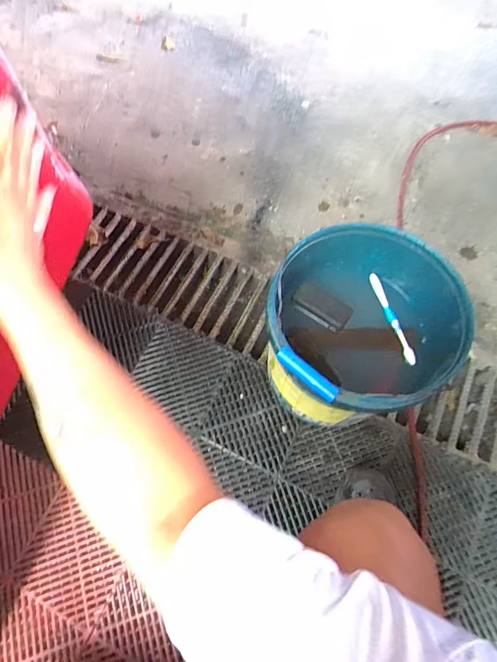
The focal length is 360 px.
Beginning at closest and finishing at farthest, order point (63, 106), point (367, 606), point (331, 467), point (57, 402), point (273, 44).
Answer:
point (367, 606), point (57, 402), point (331, 467), point (63, 106), point (273, 44)

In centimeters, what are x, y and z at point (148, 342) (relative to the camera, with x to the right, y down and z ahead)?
(-24.1, 2.9, 86.8)

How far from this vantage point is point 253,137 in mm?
1088

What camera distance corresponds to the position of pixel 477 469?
77.9cm

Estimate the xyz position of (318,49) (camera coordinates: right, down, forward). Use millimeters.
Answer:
(258, -1042, 1331)

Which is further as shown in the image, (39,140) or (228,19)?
(228,19)

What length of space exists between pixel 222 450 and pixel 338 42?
154.8 cm

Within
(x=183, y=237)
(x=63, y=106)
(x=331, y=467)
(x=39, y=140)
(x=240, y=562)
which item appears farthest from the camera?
(x=63, y=106)

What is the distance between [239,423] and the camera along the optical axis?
80.4cm

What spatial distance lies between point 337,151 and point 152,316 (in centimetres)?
73.5

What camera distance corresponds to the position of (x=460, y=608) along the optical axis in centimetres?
69.9

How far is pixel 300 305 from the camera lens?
68.0cm

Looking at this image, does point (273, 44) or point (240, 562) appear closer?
point (240, 562)

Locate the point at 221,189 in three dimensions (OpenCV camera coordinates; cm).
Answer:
(-7.7, -40.4, 103.0)

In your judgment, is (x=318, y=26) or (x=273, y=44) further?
(x=318, y=26)

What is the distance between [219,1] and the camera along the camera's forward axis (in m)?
1.433

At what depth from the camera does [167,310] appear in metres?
0.921

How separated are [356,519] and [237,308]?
648 mm

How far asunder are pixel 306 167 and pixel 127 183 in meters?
0.525

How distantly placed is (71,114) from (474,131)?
1.314 meters

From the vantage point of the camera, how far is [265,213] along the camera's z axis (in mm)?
1008

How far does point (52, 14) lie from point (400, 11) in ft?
4.419

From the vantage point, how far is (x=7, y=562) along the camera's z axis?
2.394 feet
